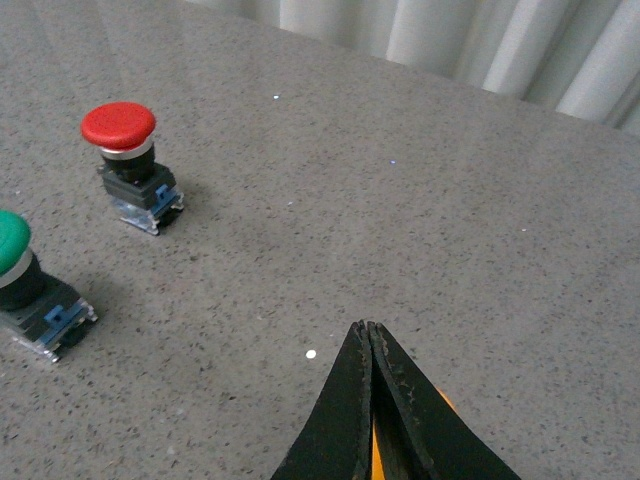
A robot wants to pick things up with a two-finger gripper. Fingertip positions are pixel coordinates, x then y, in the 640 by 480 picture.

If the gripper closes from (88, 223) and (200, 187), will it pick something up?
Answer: No

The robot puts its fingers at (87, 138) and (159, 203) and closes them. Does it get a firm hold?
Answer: Yes

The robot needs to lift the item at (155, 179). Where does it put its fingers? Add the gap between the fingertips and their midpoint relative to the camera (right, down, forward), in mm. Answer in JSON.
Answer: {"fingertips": [[77, 174], [182, 150]], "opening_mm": 60, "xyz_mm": [-112, -49, 235]}

